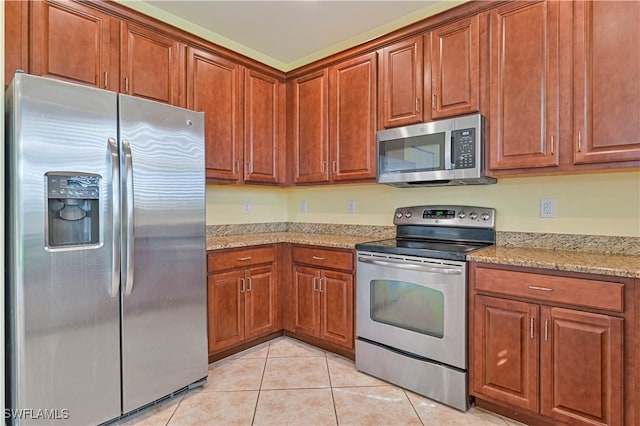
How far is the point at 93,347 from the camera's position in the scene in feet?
5.57

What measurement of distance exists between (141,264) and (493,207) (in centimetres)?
225

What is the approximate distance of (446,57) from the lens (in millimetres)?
2262

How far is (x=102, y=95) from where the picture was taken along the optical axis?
173 cm

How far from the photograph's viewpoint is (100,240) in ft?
5.62

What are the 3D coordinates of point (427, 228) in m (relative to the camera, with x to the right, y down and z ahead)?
(0.82, 0.12, 2.62)

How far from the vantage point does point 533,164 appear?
1.97 meters

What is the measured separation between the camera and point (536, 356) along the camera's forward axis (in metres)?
1.72

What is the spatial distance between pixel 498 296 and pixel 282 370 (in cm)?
152

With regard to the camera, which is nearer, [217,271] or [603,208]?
[603,208]

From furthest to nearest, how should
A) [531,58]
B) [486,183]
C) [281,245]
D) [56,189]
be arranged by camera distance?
[281,245], [486,183], [531,58], [56,189]

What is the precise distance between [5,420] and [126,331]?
1.90ft

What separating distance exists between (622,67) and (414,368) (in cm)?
196

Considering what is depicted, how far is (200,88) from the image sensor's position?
2.58m

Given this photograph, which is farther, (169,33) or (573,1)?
(169,33)

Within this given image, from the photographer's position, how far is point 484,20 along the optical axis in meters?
2.11

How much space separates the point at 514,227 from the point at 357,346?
52.8 inches

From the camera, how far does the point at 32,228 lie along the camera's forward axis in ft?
4.98

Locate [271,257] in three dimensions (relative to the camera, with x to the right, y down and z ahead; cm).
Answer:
(-40, 37, 282)

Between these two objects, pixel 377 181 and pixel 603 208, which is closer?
pixel 603 208

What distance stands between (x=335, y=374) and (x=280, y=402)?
19.0 inches

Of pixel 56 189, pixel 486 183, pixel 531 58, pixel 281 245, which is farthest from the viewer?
pixel 281 245

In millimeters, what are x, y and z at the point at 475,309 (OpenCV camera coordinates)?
(868, 538, 1910)
